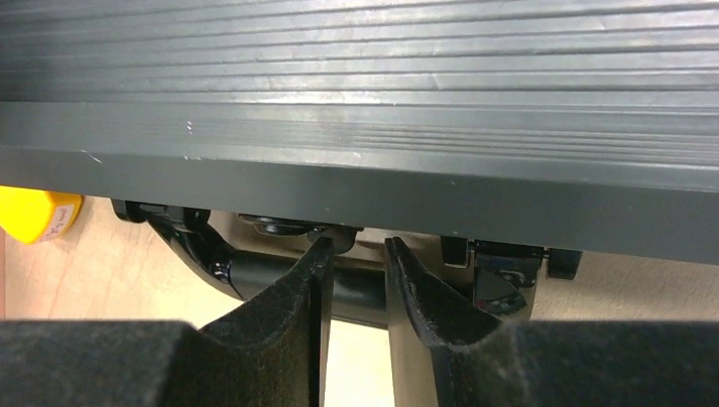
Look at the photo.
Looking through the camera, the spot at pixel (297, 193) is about 3 inches away.
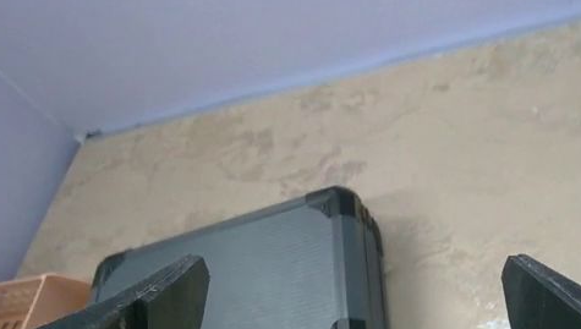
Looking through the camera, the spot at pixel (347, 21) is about 31 inches away.
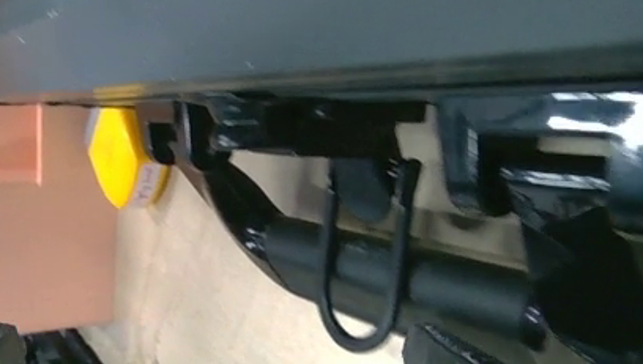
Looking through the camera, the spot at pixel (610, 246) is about 4 inches away.
